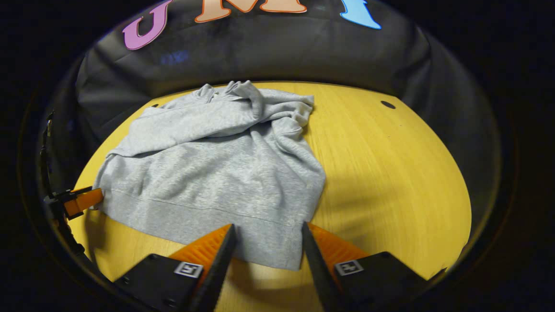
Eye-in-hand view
Input: whats closer to the camera the collar @ (249, 96) or the spot at (168, 259)
Output: the spot at (168, 259)
Input: Estimate the camera's range to the spot at (275, 126). Round it.
Output: roughly 23 centimeters
Input: Let me know the depth of the spot at (380, 112). Round it.
Output: roughly 35 centimeters
Input: Depth check: is the spot at (297, 197) in front of the spot at (381, 149) from the camera's point of view? (yes/no)
Output: yes
Input: Is distance camera to the spot at (222, 82) smaller than 29 centimeters? (yes/no)
Output: no
Input: What's the distance to the spot at (233, 131) from the camera position? Round it.
Output: roughly 23 centimeters
